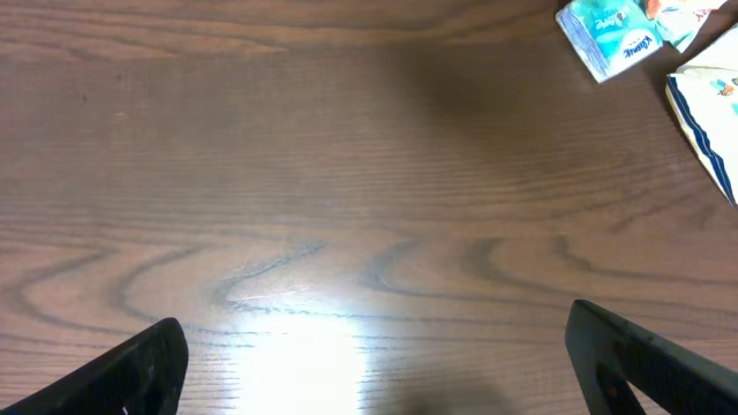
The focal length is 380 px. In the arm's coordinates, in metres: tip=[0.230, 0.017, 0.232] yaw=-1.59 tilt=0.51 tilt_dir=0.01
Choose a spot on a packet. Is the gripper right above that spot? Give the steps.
Packet: at (703, 82)
Where the gripper would land: (371, 267)
Error right in the image: about 0.258 m
Error up in the image: about 0.148 m
Image right, in the arm's axes = (cos(yaw), sin(yaw)) = (cos(-1.59), sin(-1.59)) = (-0.019, -1.000)
Image up, in the arm's axes = (-sin(yaw), cos(yaw)) = (1.000, -0.019)
Move = error right * image right + error up * image up = 0.258 * (-0.019, -1.000) + 0.148 * (1.000, -0.019) = (0.143, -0.261) m
Goal = tip + move = (0.230, 0.017) + (0.143, -0.261) = (0.373, -0.244) m
Length of the move = sqrt(0.143^2 + (-0.261)^2) = 0.298 m
Lined up (within 0.02 m)? 0.298 >= 0.02, so no
